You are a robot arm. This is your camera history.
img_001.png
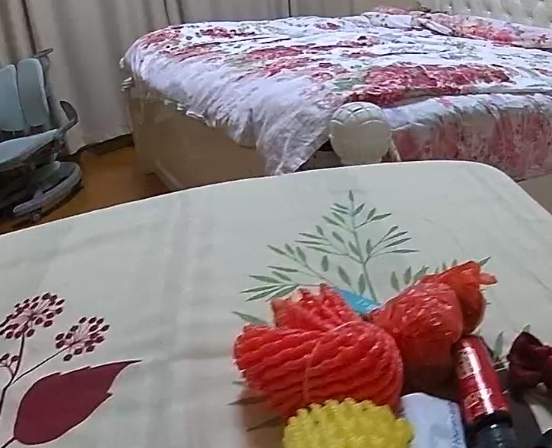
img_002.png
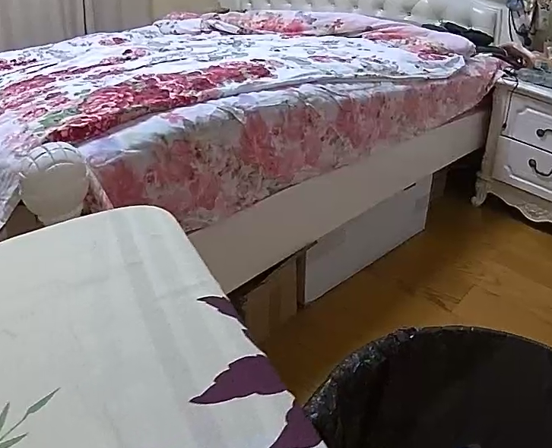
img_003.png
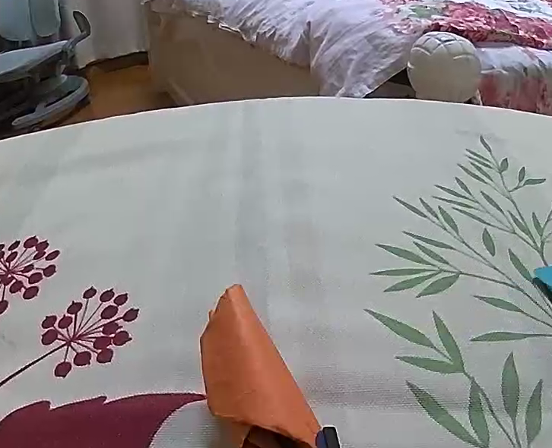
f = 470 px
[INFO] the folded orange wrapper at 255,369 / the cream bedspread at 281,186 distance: 14.6 cm
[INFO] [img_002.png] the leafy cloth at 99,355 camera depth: 23.3 cm
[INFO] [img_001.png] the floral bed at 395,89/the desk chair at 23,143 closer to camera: the floral bed
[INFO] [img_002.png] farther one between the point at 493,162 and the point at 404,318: the point at 493,162
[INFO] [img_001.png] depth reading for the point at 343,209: 40.6 cm
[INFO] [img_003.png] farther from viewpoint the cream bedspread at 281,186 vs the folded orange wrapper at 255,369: the cream bedspread
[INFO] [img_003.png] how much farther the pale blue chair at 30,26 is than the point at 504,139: 169.7 cm
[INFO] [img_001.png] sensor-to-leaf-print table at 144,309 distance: 30.8 cm
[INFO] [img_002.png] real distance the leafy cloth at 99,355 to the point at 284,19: 181.3 cm
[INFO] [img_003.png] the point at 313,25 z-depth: 66.0 cm
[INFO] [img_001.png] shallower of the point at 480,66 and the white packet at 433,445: the white packet at 433,445
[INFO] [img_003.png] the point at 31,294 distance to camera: 18.3 cm
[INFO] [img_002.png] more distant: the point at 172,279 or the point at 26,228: the point at 26,228
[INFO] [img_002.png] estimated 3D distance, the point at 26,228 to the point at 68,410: 46.3 cm
